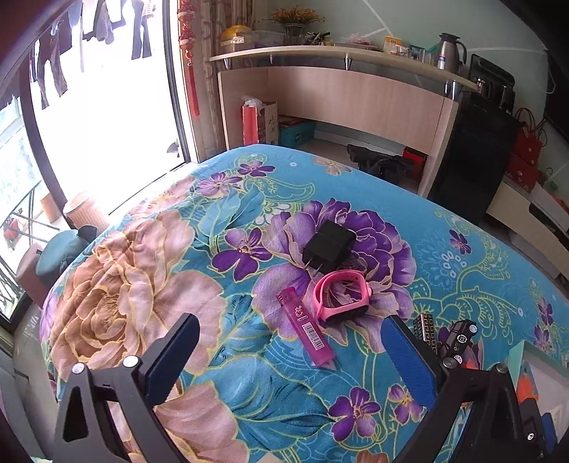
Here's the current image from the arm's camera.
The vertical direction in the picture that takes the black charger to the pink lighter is down.
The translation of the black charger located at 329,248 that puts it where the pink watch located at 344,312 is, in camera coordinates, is 1 cm to the right, 6 cm down and 4 cm back.
